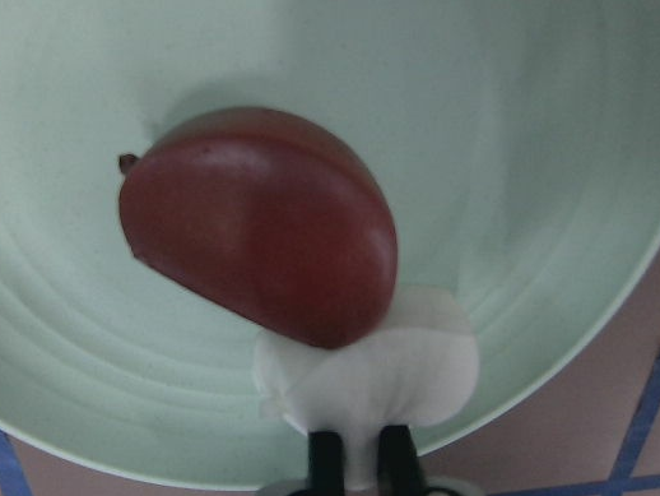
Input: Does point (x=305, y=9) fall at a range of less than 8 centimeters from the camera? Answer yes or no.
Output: no
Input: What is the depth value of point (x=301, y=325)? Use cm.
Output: It's 13.7 centimeters away.
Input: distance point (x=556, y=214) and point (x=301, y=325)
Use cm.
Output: 7.9 centimeters or so.
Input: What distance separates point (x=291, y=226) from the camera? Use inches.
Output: Roughly 5.0 inches.
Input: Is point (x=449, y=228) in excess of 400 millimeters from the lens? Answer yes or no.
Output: no
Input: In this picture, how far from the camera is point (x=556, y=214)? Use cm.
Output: About 16.5 centimeters.
